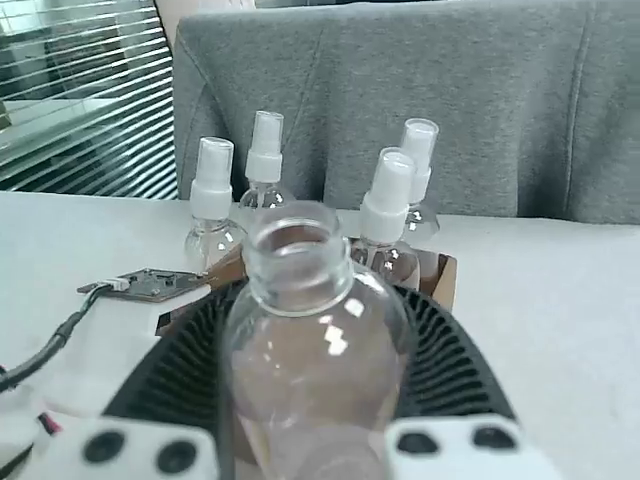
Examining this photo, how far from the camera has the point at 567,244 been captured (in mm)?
430

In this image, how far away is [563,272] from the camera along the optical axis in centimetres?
39.0

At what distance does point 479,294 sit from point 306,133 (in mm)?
248

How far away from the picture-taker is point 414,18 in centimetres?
39.0

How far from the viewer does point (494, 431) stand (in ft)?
0.254

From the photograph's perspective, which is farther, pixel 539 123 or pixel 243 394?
pixel 539 123

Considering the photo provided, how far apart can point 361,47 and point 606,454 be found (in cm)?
36.0

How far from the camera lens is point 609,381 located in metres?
0.279

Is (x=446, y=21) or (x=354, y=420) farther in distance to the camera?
(x=446, y=21)

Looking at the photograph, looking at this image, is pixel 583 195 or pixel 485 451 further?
pixel 583 195

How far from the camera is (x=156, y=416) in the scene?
3.21 inches

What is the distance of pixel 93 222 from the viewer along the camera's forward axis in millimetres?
544

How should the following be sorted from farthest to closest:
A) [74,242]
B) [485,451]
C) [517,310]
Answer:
[74,242] > [517,310] > [485,451]

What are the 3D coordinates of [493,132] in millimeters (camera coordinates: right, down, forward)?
(159, -103, 434)

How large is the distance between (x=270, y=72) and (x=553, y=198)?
12.58 inches

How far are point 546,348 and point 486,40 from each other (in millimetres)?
259

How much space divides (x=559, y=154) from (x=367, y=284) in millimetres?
407

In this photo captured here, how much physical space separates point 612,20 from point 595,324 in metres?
0.245

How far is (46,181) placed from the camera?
914 mm

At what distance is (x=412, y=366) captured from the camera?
9.8 centimetres

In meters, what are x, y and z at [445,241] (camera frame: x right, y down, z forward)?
(0.116, 0.001, 0.445)

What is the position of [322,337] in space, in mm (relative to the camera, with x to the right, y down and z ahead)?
(-1, 21, 98)

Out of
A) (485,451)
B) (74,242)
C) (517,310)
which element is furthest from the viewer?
(74,242)
